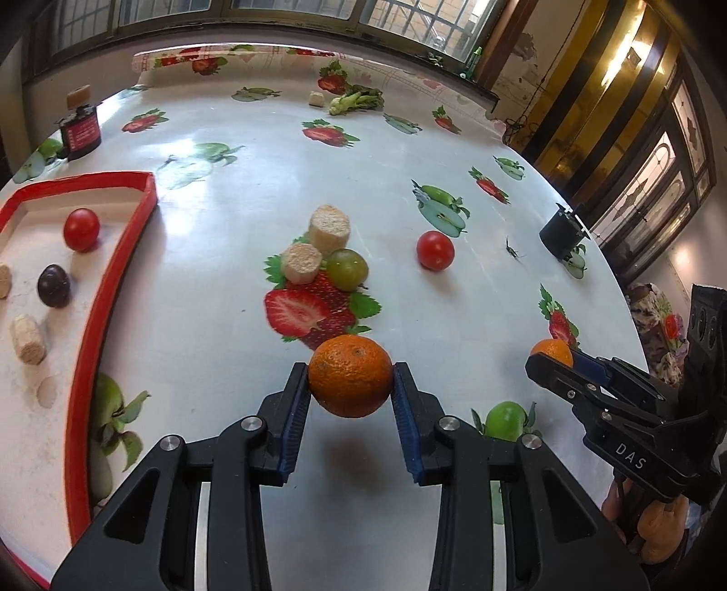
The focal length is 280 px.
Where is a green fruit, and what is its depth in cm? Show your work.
Position in the image: (348, 268)
Opposite edges: (330, 253), (361, 284)
Apparent size = sqrt((361 - 330)^2 + (284 - 253)^2) = 44 px
Physical size ≈ 2.7 cm
Distance = focal length * physical size / apparent size = 280 * 2.7 / 44 = 17.2 cm
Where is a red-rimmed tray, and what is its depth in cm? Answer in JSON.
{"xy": [116, 282], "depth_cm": 12.4}
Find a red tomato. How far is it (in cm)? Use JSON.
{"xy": [435, 250], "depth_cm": 20.6}
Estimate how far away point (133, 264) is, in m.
0.15
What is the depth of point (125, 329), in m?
0.12
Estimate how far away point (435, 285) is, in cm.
21.4
